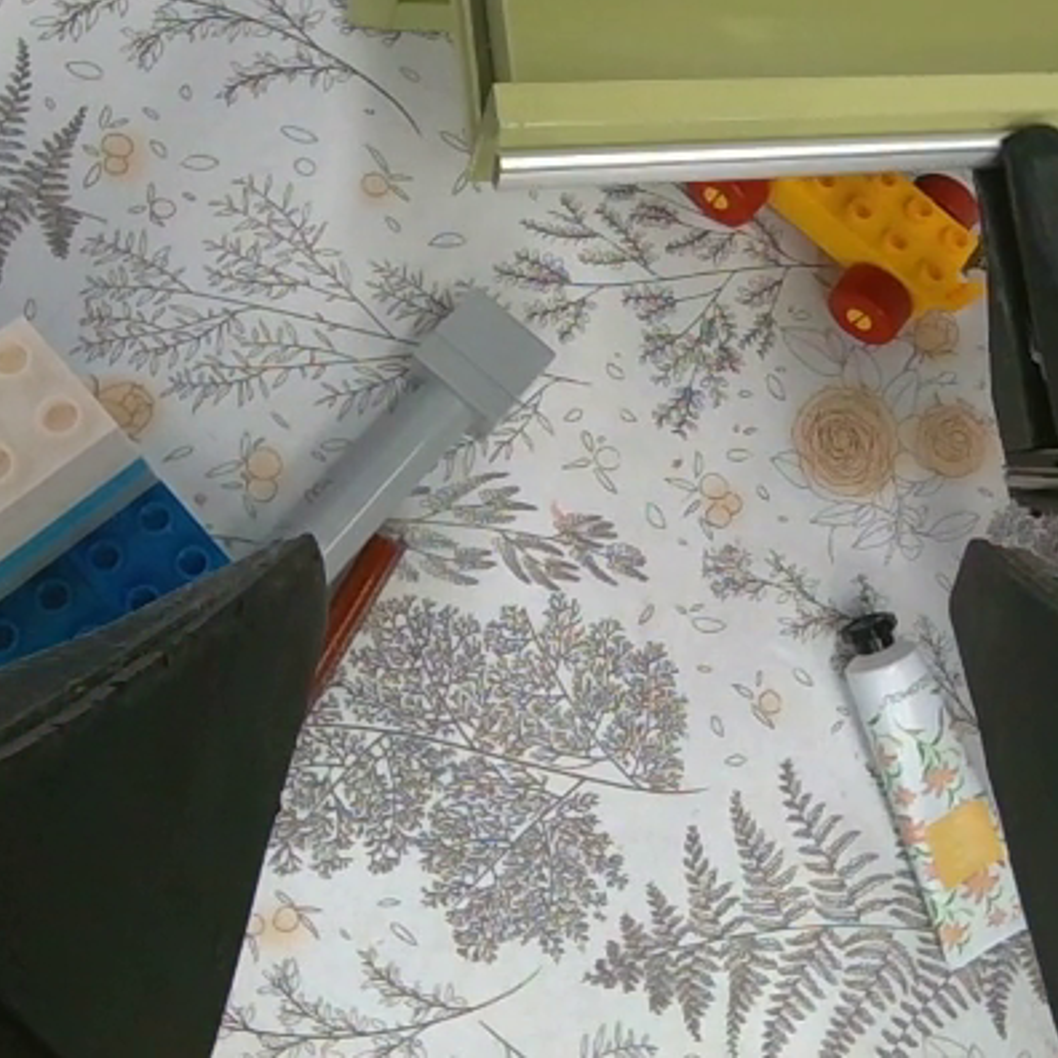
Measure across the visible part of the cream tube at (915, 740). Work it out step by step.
Actual size ≈ 11.8 cm
Endpoints: (868, 614), (993, 947)
Apparent size = √((993 − 868)² + (947 − 614)²) = 356 px
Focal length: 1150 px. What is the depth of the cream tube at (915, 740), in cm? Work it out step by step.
Depth = focal length × actual size / apparent size = 1150 × 11.8 / 356 = 38.1 cm
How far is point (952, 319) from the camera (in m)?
0.420
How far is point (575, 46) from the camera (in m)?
0.316
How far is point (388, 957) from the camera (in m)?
0.326
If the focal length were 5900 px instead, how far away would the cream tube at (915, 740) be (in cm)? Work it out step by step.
Depth = focal length × actual size / apparent size = 5900 × 11.8 / 356 = 195.6 cm
